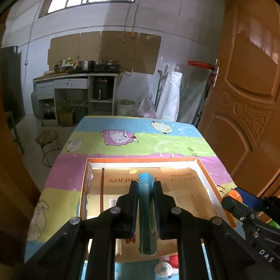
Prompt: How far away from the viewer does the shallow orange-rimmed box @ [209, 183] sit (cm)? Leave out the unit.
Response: 28.9

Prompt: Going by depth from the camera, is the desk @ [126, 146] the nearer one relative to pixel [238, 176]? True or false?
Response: True.

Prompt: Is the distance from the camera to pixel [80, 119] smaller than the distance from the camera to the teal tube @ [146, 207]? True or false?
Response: False.

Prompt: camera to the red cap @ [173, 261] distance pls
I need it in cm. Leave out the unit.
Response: 14.3

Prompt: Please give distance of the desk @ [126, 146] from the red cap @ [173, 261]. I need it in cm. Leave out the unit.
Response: 33.5

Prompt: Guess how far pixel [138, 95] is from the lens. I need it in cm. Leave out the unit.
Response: 203.2

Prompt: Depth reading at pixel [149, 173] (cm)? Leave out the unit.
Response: 32.4

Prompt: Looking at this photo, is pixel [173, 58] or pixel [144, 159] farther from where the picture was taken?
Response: pixel [173, 58]

